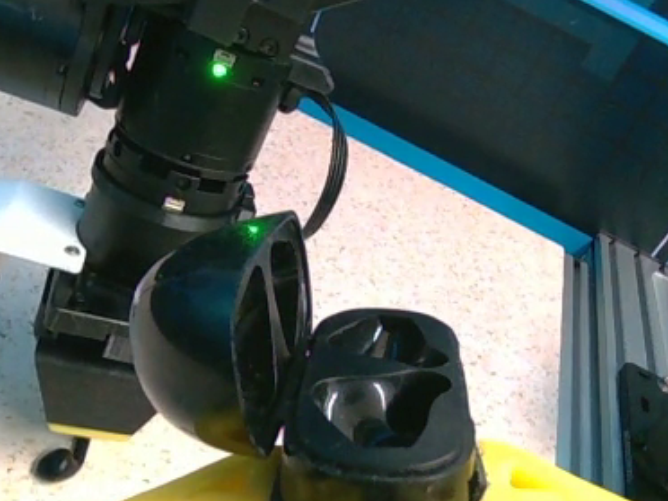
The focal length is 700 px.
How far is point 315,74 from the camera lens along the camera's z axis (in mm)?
257

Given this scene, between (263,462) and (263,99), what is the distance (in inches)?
7.33

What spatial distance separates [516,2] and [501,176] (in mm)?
179

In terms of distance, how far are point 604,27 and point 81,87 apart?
0.540 meters

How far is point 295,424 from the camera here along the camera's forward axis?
0.072 m

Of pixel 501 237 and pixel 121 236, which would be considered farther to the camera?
pixel 501 237

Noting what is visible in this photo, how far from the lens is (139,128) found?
25.3cm

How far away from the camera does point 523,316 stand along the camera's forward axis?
560 millimetres

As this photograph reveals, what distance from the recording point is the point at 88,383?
0.941ft

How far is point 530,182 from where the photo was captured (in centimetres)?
72.6

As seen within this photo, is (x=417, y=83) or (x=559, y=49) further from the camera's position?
(x=417, y=83)

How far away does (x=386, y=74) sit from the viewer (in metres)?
0.719

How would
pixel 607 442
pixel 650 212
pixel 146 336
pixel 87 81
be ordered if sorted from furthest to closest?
pixel 650 212, pixel 607 442, pixel 87 81, pixel 146 336

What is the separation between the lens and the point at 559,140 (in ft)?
2.284

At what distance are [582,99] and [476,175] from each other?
0.133 meters

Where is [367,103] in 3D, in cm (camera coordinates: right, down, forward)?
(3.6, -15.7, 74.0)

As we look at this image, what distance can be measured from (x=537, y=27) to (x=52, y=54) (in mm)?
531

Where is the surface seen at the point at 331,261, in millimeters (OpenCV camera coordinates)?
(-2, 8, 526)

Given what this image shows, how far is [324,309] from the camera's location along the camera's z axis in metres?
0.481

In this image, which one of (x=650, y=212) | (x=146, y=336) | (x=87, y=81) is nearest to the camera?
(x=146, y=336)

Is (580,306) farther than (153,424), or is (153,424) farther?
(580,306)

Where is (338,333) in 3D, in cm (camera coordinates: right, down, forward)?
(0.1, 1.1, 9.3)

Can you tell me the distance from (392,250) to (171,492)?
494mm
